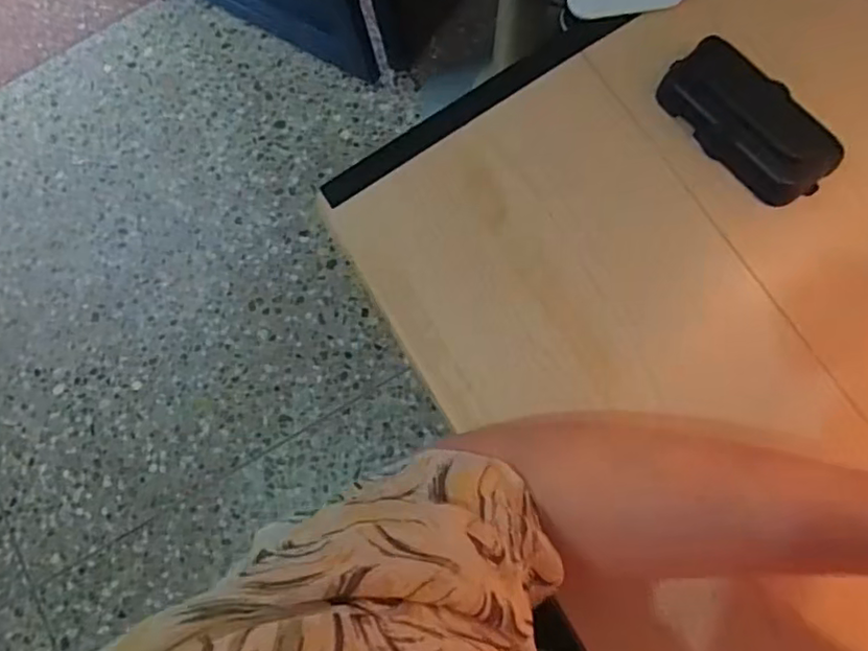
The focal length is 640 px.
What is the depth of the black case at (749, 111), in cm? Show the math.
Edge pixels: (679, 59), (813, 194)
True size ~ 11.3 cm
Size in the image = sqrt((813 - 679)**2 + (194 - 59)**2) = 190 px
Depth = focal length * true size / size in the image = 640 * 11.3 / 190 = 38.1 cm
